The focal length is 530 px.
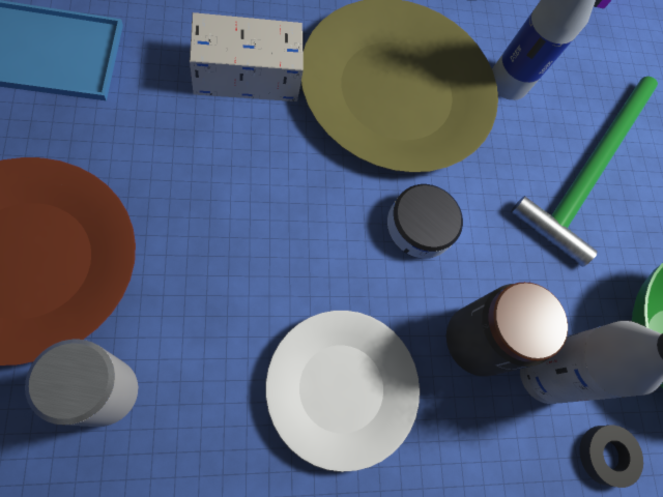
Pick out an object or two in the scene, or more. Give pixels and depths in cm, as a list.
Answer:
- box (246,57): 61.3 cm
- plate (342,390): 56.9 cm
- can (80,385): 41.9 cm

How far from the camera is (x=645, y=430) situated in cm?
61.8

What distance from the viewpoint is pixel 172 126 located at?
0.640m

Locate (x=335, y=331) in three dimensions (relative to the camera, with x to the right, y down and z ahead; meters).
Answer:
(0.004, 0.091, 0.581)

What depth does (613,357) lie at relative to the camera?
18.53 inches

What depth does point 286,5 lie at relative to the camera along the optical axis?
0.728 metres

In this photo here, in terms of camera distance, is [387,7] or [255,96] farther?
[387,7]

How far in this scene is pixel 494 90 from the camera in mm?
711

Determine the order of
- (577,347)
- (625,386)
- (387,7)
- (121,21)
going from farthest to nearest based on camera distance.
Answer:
(387,7)
(121,21)
(577,347)
(625,386)

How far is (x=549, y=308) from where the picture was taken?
51.3 cm

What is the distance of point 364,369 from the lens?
1.904 feet

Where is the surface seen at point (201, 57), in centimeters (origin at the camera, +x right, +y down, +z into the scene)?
(-14.7, -21.5, 60.3)

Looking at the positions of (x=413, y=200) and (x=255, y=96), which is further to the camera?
(x=255, y=96)

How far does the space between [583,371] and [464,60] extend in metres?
0.440

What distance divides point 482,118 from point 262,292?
0.366m

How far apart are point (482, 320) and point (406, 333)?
110mm

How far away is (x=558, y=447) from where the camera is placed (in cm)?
59.3

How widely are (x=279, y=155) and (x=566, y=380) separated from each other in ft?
1.323
